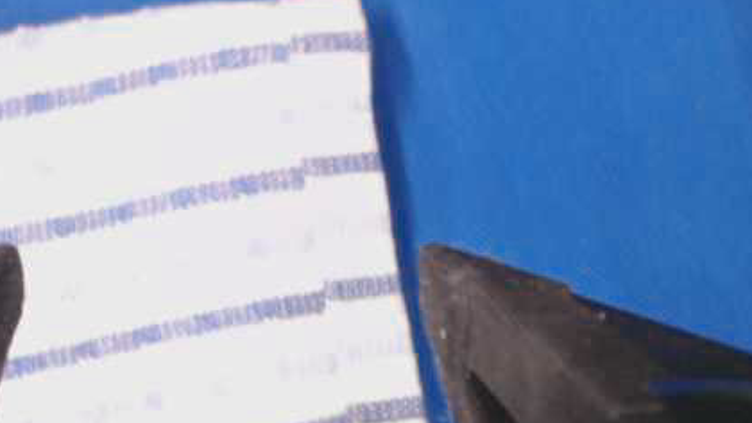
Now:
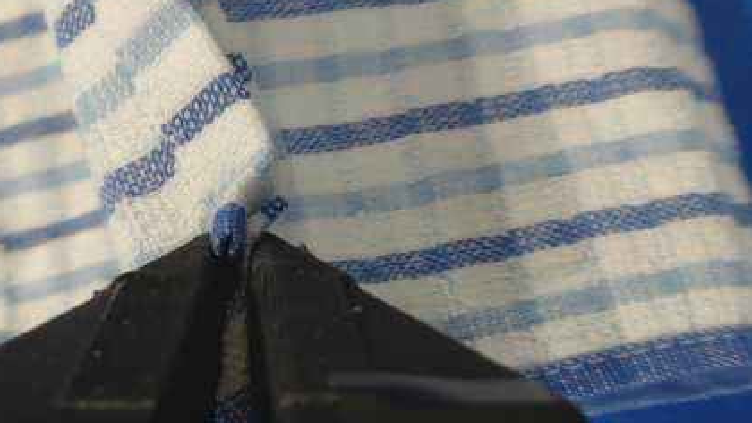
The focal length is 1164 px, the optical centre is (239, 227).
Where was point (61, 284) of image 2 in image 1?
out of view
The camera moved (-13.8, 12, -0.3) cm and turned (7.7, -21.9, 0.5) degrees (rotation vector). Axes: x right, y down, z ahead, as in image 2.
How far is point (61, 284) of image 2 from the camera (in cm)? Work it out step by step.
Match in image 1: out of view, so can't triangulate
Depth by eye ≈ 26.7 cm
